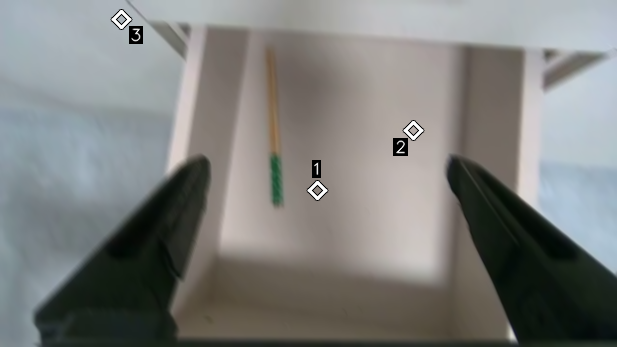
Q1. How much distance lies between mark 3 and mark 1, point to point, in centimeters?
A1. approximately 29.6 centimetres

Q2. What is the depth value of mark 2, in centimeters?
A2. approximately 43.6 centimetres

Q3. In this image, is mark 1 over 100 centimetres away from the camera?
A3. no

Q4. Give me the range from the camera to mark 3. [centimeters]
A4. approximately 24.7 centimetres

